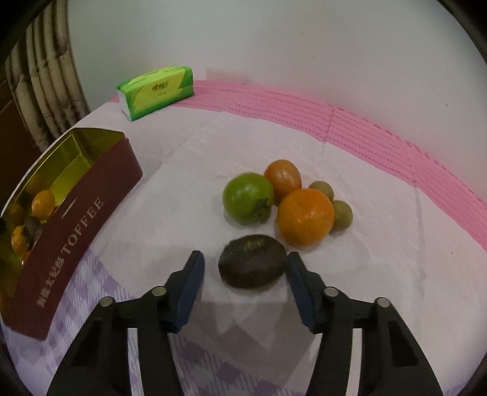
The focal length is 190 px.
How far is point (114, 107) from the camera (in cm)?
31.7
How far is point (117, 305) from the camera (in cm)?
6.3
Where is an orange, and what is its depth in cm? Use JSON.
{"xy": [305, 219], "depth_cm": 11.1}
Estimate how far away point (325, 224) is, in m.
0.111
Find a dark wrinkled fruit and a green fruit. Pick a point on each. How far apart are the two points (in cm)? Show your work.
Dark wrinkled fruit: at (251, 261), depth ≈ 9.8 cm
Green fruit: at (247, 194), depth ≈ 12.1 cm
Difference in the image plane ≈ 3.8 cm
Depth difference = 12.1 - 9.8 = 2.3 cm
Straight-line distance = sqrt(difference in the image plane^2 + depth difference^2) = sqrt(3.8^2 + 2.3^2) = 4.4 cm
